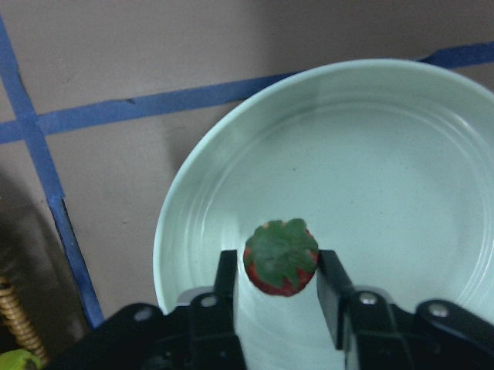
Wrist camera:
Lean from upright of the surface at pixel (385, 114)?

approximately 65°

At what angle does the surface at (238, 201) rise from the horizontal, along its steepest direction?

approximately 14°

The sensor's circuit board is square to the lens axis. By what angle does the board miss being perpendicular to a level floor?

approximately 72°

